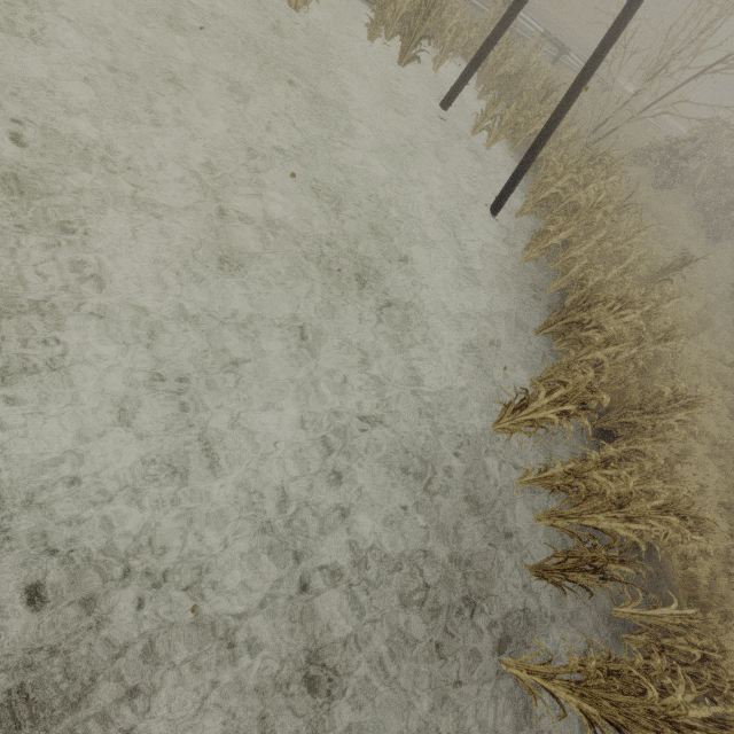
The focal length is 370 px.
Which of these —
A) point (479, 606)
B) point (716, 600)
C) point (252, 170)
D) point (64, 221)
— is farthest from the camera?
point (716, 600)

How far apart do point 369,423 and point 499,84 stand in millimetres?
13045

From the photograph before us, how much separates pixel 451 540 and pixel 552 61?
76.7 ft

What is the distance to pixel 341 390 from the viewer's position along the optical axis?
5.35 m

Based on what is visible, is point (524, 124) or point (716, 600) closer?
point (716, 600)

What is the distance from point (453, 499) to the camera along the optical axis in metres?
5.48

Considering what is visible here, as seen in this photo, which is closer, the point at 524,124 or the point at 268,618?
the point at 268,618

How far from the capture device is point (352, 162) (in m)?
7.77

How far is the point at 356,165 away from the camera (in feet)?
25.5

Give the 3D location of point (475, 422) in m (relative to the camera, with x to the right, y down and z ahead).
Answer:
(1.87, 0.96, 6.32)

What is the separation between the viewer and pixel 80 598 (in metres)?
3.25

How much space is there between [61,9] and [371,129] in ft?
18.6

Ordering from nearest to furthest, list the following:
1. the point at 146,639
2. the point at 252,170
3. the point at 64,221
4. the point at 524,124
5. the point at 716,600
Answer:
the point at 146,639, the point at 64,221, the point at 252,170, the point at 716,600, the point at 524,124

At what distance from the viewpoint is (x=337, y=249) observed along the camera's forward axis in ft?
21.4

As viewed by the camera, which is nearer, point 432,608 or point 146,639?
point 146,639

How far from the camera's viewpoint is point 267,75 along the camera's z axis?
7.62 metres

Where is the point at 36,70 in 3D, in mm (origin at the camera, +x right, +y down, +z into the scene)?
(-4680, -4194, 5191)

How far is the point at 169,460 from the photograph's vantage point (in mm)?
3994

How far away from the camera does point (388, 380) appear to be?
5.82m

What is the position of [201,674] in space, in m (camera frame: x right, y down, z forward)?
(-1.54, 2.86, 3.41)

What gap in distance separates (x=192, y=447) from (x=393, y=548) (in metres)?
2.80

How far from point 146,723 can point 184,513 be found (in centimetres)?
167

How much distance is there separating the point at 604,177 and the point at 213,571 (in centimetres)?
1313
